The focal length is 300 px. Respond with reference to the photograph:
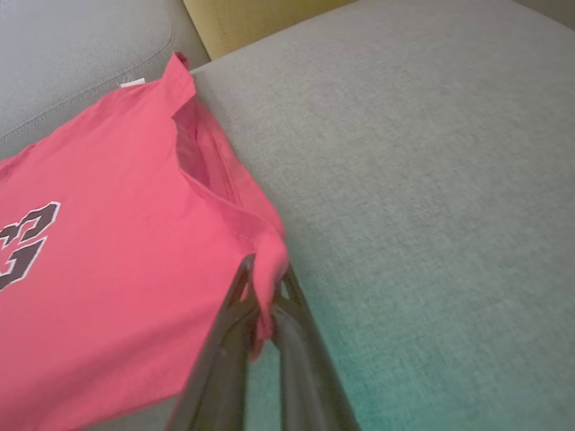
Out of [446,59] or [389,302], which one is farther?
[446,59]

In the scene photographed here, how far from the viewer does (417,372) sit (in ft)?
0.424

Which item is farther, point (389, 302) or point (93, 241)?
point (93, 241)

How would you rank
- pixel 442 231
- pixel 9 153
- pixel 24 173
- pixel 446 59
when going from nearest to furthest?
pixel 442 231 < pixel 446 59 < pixel 24 173 < pixel 9 153

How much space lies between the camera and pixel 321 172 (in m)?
0.195

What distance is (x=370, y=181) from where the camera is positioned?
18.5 cm

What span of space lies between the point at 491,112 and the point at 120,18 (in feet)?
1.880

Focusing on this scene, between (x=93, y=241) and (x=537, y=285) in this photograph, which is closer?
(x=537, y=285)

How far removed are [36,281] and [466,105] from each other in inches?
11.85

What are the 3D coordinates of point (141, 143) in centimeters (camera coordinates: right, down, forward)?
(-11.9, -5.8, 23.4)

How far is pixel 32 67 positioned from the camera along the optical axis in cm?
45.2

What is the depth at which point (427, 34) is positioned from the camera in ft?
0.863

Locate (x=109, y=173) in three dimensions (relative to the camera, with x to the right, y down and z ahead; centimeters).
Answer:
(-14.0, -3.3, 22.3)

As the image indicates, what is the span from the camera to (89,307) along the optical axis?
146mm

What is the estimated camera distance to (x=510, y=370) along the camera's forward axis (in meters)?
0.125

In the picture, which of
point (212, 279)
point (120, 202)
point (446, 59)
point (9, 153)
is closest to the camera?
point (212, 279)

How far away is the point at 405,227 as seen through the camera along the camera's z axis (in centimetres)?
16.6

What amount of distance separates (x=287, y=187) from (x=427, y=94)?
0.394 feet

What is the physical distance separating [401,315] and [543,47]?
23.7 centimetres

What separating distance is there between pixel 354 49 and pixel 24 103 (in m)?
0.489

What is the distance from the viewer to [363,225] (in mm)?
170

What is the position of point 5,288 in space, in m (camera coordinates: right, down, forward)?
(-0.187, 0.048, 0.172)

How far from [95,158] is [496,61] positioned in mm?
323
